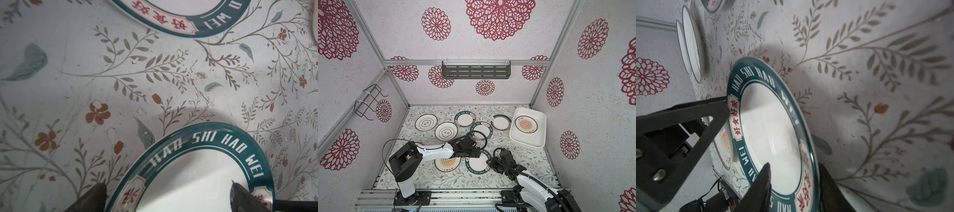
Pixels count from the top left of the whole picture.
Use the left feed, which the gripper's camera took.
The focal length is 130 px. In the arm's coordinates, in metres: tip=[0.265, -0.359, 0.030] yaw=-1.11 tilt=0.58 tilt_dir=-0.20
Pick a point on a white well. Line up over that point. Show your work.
White well: at (168, 185)
Where the gripper would land: (161, 177)
Error right in the image ≈ 0.006 m
Error up in the image ≈ -0.008 m
Image right, in the arm's axes = (cos(yaw), sin(yaw)) = (cos(-1.11), sin(-1.11)) = (0.445, -0.896)
Image up, in the arm's axes = (-sin(yaw), cos(yaw)) = (0.896, 0.445)
Move = error right * image right + error up * image up = 0.006 * (0.445, -0.896) + (-0.008) * (0.896, 0.445) = (-0.004, -0.009) m
Goal = tip + move = (0.265, -0.359) + (-0.004, -0.009) = (0.261, -0.368) m
Distance to move = sqrt((-0.004)^2 + (-0.009)^2) = 0.010 m
Lined up to begin with (within 0.02 m)? 0.010 < 0.02, so yes
